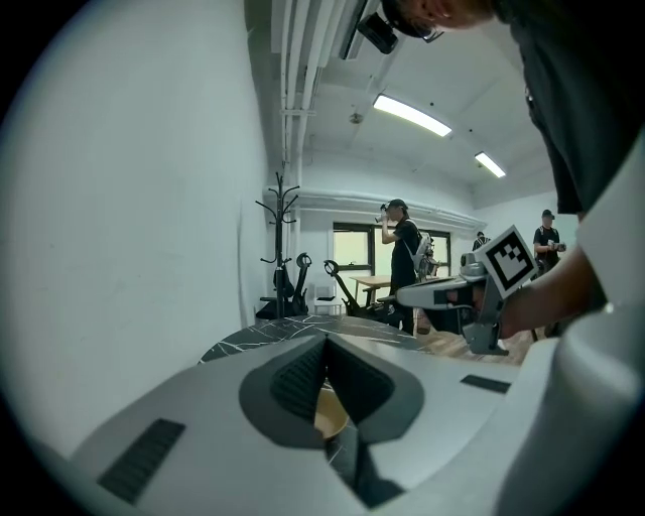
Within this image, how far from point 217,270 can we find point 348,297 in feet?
3.881

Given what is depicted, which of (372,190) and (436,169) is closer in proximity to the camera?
(372,190)

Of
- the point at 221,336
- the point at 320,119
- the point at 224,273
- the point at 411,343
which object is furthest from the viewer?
the point at 320,119

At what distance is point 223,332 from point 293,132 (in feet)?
8.642

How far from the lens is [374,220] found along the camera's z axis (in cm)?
305.0

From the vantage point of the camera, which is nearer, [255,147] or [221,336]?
[221,336]

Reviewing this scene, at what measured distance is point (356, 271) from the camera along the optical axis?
3046 mm

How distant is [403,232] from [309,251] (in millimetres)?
1585

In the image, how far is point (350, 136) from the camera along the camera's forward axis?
2409mm

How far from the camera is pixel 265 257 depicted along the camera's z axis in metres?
2.314

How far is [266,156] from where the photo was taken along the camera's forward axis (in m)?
2.061

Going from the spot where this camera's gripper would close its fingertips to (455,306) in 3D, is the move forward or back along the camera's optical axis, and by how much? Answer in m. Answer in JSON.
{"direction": "forward", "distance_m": 0.046}

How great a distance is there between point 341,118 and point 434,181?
9.191 ft

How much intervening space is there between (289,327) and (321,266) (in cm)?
195.3

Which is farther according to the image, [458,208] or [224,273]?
[458,208]

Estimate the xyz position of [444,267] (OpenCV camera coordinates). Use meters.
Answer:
(3.315, 0.241, 3.443)

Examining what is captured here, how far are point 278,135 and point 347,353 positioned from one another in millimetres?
3237

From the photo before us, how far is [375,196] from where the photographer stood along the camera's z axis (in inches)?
89.31

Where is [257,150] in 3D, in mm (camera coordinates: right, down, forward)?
(-774, -1291, 1498)

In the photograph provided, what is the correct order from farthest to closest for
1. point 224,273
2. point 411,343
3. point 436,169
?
1. point 436,169
2. point 224,273
3. point 411,343

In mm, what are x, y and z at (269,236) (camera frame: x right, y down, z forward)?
(-874, -371, 2408)

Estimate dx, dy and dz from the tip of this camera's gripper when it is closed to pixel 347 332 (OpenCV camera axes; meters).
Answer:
(0.103, 0.278, 0.527)

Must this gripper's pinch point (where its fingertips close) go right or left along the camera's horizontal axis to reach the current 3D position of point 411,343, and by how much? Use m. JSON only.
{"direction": "right", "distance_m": 0.338}

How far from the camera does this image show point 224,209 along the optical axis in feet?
2.800

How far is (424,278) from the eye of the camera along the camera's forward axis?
140.7cm

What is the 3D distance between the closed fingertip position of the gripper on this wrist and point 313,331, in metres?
0.617

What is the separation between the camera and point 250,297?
1438 millimetres
